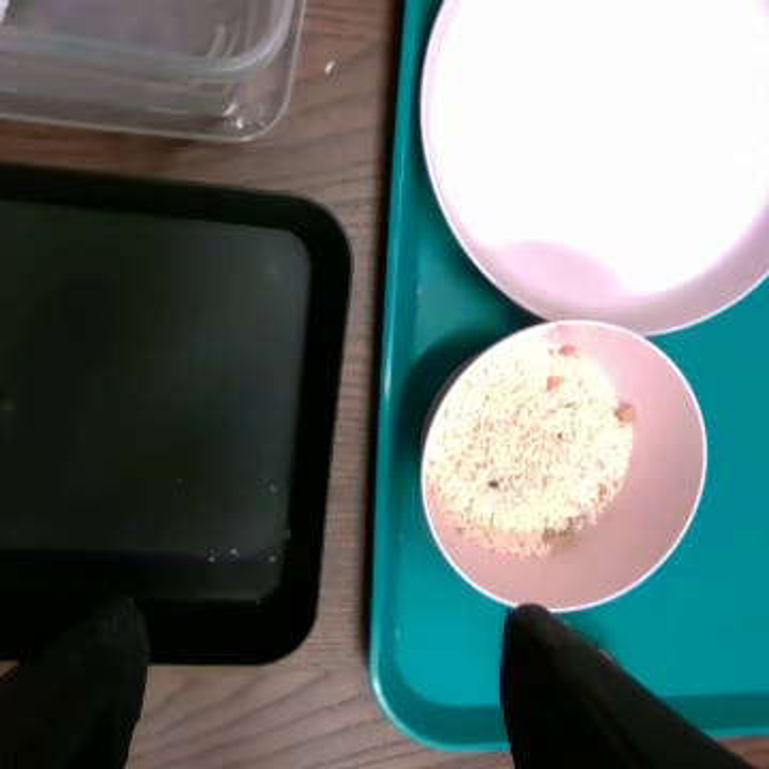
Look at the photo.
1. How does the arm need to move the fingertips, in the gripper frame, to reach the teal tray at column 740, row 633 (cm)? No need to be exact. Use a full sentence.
The arm brings its fingertips to the teal tray at column 740, row 633 by translating the gripper 21cm to the right, 20cm down and 19cm forward.
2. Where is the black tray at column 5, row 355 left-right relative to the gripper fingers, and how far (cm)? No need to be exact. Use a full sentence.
With respect to the gripper tips, the lateral displacement of the black tray at column 5, row 355 is 13cm to the left.
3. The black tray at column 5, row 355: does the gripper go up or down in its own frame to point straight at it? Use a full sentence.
In the gripper's own frame, the vertical direction toward the black tray at column 5, row 355 is down.
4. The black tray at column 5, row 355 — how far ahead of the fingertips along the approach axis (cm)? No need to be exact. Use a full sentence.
The axial distance from the jaws to the black tray at column 5, row 355 is 19cm.
